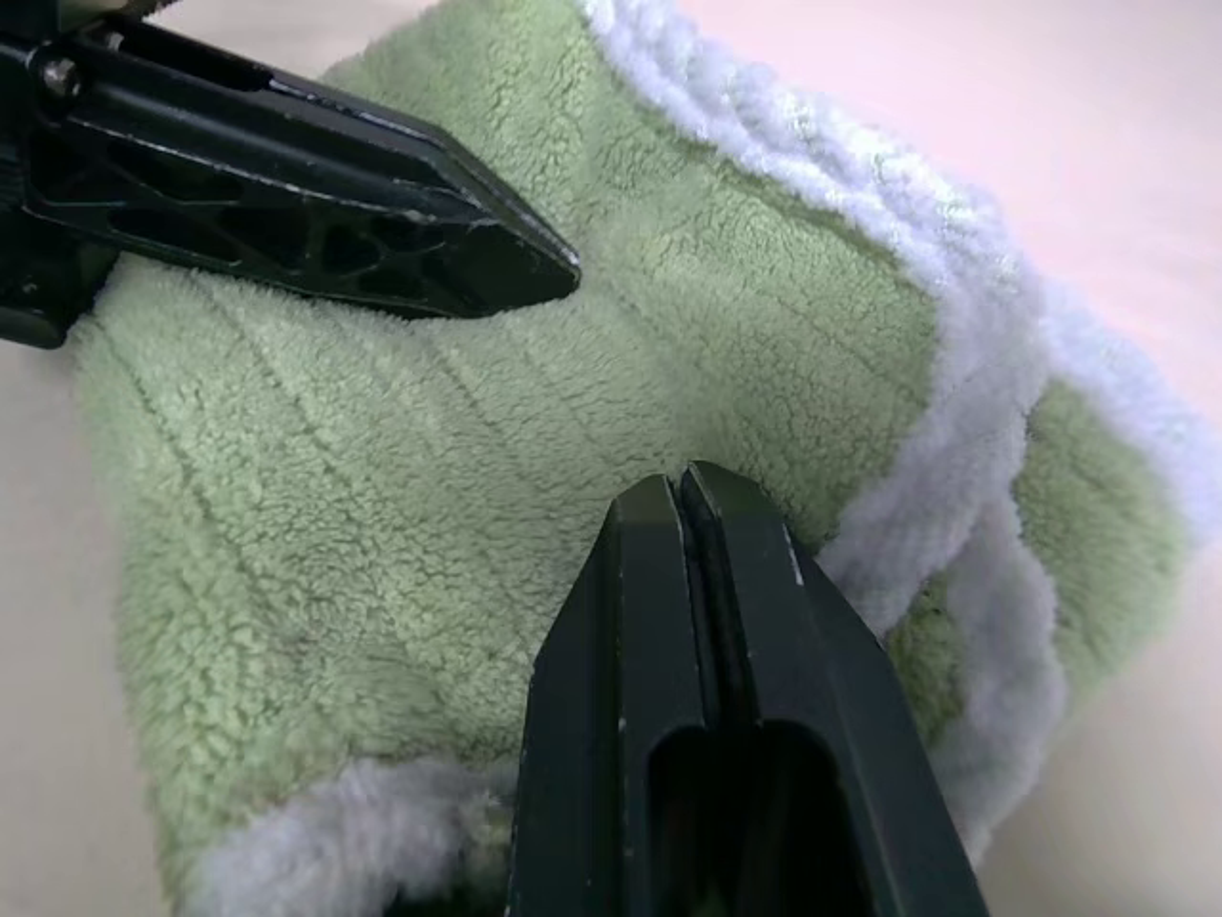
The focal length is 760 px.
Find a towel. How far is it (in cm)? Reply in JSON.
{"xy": [724, 325], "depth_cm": 10.3}
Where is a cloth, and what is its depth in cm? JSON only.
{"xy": [650, 411], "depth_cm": 10.1}
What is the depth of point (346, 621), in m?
0.08
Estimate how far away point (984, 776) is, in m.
0.07
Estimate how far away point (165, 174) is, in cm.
9.8
